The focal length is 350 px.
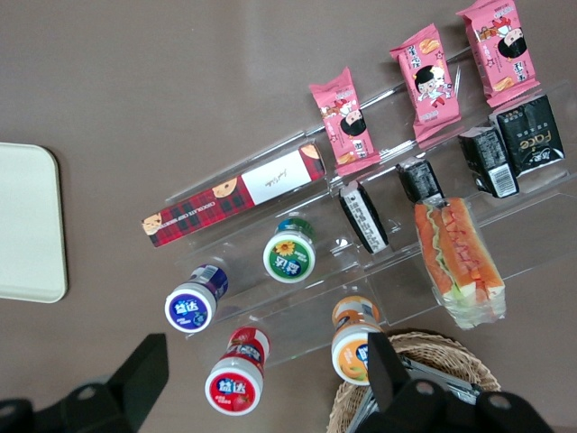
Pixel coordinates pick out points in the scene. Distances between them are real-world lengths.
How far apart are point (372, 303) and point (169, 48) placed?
1.455 feet

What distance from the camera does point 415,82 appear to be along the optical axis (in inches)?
16.17

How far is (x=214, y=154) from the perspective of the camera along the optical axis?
20.47 inches

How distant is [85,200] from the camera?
1.823 ft

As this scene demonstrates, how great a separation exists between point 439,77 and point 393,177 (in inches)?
5.03

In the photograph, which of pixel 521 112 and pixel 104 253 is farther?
pixel 104 253

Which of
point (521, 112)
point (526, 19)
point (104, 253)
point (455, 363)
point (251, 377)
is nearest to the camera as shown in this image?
point (251, 377)

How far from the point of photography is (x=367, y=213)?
37.3cm

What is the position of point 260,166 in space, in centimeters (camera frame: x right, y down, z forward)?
(-3.8, -5.9, 40.4)

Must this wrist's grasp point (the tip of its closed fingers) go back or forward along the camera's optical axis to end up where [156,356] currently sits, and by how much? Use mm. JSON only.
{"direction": "back", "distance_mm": 27}

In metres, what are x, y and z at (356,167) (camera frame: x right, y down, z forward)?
(0.083, -0.065, 0.453)

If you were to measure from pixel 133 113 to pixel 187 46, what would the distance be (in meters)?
0.13

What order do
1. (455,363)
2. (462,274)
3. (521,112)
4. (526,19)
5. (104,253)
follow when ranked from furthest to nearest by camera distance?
(104,253)
(455,363)
(526,19)
(521,112)
(462,274)

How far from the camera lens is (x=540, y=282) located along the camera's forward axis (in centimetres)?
51.5

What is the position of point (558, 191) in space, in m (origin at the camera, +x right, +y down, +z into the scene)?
(0.375, -0.036, 0.485)

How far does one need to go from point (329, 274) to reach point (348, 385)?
0.18 m

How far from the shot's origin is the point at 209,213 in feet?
1.39

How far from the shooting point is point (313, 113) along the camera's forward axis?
0.49 m

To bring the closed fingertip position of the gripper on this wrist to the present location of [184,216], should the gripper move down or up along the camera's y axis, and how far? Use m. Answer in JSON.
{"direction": "up", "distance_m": 0.055}

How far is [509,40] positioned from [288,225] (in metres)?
0.33

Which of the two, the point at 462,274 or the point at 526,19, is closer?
the point at 462,274

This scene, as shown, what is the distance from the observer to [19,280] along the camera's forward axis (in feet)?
1.96

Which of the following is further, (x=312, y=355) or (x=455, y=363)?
(x=312, y=355)

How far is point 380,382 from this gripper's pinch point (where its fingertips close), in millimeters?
55

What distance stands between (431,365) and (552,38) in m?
0.48

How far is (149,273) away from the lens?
57.2 cm

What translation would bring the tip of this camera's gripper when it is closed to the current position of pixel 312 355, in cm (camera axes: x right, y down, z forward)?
(4.3, 17.8, 42.2)
